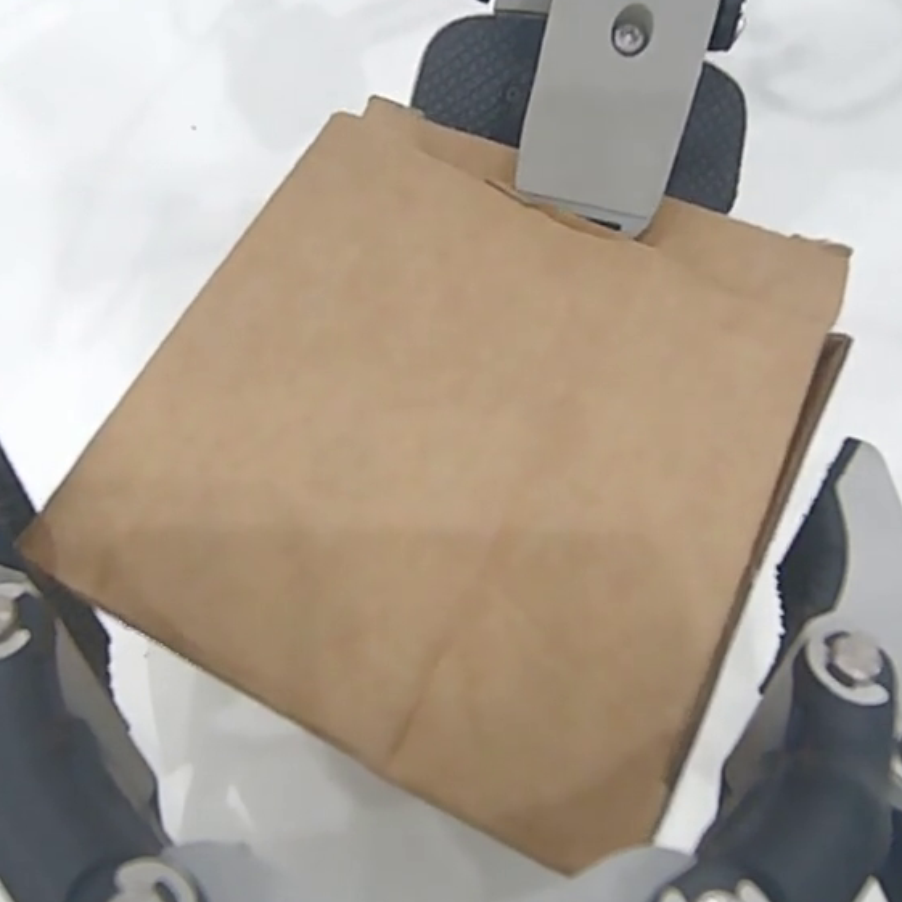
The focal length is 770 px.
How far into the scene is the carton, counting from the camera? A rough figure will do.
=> 10 cm.
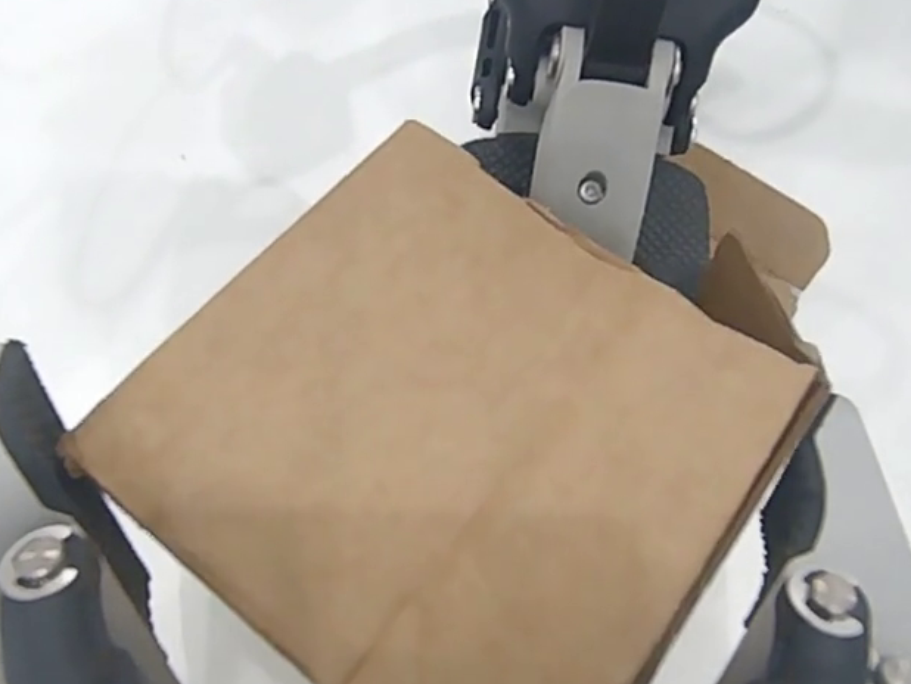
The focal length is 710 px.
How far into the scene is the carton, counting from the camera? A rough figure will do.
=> 9 cm.
